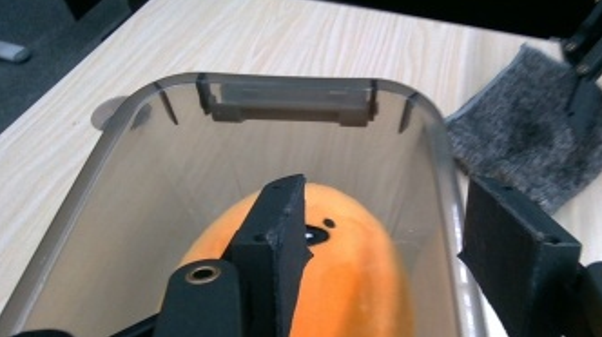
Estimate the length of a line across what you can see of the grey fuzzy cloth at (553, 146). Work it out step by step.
Physical span ≈ 12.3 cm
Endpoints: (491, 84), (588, 181)
Apparent span = √((588 - 491)² + (181 - 84)²) = 137 px
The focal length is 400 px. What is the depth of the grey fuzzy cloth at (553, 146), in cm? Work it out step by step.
Depth = focal length × physical span / apparent span = 400 × 12.3 / 137 = 35.9 cm
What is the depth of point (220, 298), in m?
0.060
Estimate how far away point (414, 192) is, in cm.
20.8
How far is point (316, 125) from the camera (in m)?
0.234
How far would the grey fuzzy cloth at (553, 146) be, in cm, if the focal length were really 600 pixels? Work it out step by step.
Depth = focal length × physical span / apparent span = 600 × 12.3 / 137 = 53.9 cm
